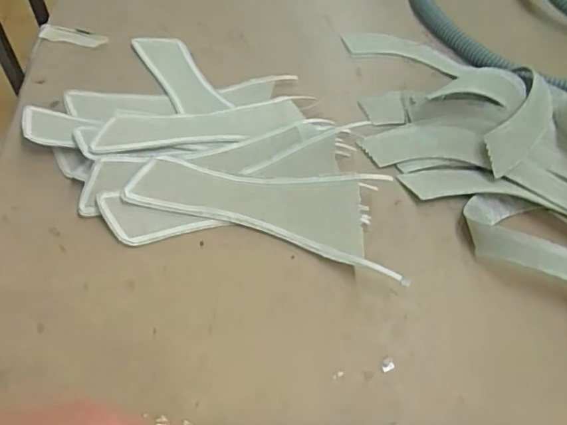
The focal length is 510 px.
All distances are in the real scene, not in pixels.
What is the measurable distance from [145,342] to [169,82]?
21.8cm

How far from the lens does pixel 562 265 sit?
11.90 inches

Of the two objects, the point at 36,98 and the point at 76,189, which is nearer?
the point at 76,189

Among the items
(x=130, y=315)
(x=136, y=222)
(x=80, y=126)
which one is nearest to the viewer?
(x=130, y=315)

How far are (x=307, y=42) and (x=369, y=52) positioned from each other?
0.184 feet

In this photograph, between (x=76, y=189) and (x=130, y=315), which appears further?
(x=76, y=189)

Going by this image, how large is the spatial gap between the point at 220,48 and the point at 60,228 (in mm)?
209

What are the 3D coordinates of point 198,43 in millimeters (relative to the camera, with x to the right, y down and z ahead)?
(-74, -147, 446)

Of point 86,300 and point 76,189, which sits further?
point 76,189

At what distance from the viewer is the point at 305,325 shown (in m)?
0.299

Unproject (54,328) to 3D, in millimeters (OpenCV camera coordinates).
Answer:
(-131, 66, 293)

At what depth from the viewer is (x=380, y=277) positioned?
31.8cm

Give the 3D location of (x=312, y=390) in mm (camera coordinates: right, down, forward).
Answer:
(16, 97, 279)

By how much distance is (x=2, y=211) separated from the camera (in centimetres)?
33.5

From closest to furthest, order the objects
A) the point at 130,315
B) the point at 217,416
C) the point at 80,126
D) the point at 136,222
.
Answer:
the point at 217,416 → the point at 130,315 → the point at 136,222 → the point at 80,126

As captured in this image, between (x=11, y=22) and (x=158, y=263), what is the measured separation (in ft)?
4.733

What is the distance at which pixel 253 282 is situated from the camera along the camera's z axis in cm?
31.4

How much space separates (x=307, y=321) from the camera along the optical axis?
0.300m

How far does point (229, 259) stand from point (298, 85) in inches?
6.45

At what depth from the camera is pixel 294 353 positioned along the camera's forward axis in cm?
28.9

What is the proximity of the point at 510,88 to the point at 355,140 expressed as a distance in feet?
0.369

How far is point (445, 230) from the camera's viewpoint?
0.344 meters

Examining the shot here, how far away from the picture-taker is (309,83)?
41.7cm
